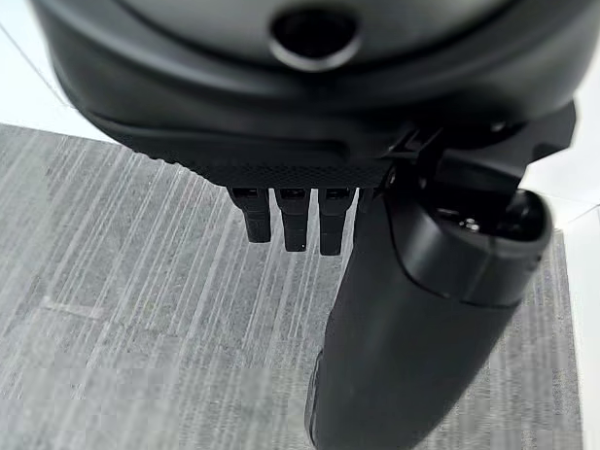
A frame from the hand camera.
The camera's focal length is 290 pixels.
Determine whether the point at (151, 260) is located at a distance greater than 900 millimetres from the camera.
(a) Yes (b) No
(b)
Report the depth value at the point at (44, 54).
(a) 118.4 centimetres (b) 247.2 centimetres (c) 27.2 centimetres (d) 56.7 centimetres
(d)
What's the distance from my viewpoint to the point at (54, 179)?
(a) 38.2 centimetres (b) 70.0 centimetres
(b)
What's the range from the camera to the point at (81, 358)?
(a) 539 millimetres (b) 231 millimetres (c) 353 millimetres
(a)
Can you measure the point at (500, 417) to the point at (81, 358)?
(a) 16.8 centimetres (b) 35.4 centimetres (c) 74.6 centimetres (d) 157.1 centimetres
(c)
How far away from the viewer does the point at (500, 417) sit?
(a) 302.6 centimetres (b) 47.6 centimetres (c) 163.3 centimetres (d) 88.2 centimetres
(b)
